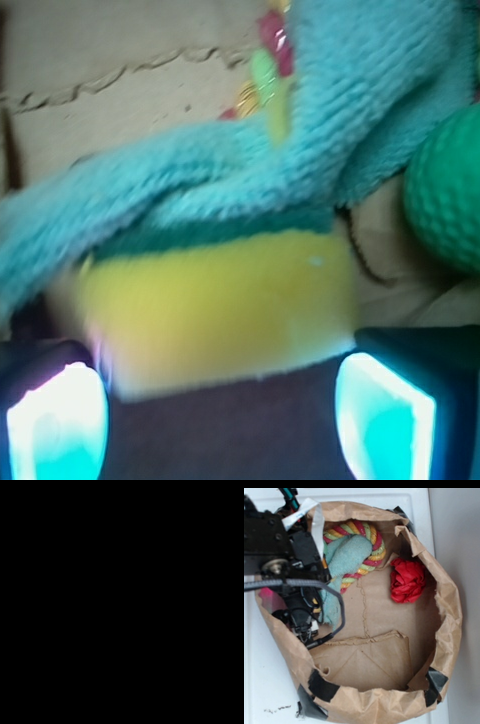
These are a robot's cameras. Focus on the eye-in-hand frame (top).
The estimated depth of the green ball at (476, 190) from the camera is 6.6 centimetres.
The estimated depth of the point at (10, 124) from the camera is 10.0 centimetres.
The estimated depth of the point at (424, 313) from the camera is 9.7 centimetres.
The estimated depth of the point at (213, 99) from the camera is 10.2 centimetres.
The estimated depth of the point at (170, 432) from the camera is 9.4 centimetres.
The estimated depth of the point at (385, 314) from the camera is 9.7 centimetres.
